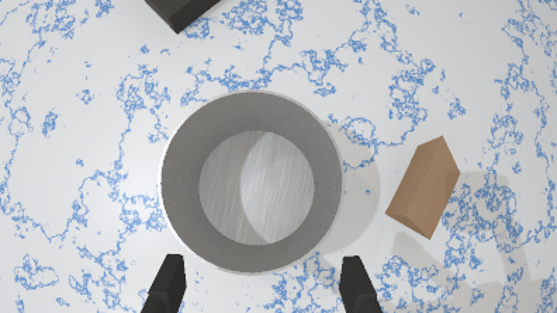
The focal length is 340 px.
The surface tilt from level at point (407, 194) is 90 degrees.
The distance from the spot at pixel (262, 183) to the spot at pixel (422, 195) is 98mm.
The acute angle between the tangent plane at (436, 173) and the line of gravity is 47 degrees.
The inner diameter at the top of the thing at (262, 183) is 79mm.
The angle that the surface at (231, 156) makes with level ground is 0 degrees.
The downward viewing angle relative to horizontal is 82 degrees.
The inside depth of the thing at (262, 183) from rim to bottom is 66mm.
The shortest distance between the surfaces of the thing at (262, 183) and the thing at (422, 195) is 46mm.
